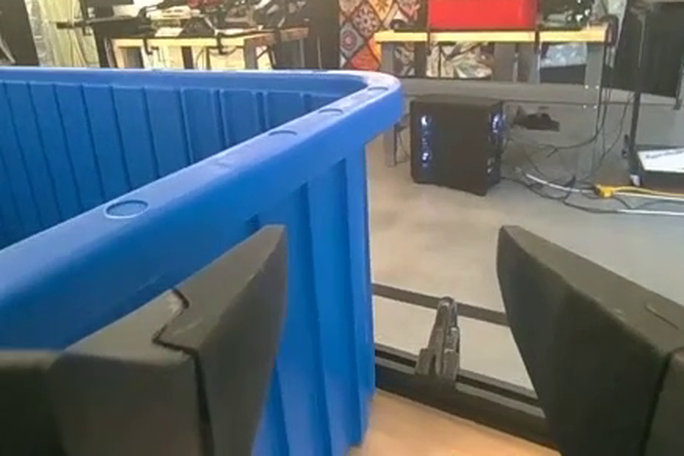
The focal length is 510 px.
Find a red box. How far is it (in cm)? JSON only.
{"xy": [491, 10], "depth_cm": 265.9}
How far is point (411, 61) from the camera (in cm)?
317.1
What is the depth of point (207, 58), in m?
3.50
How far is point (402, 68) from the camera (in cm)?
315.2
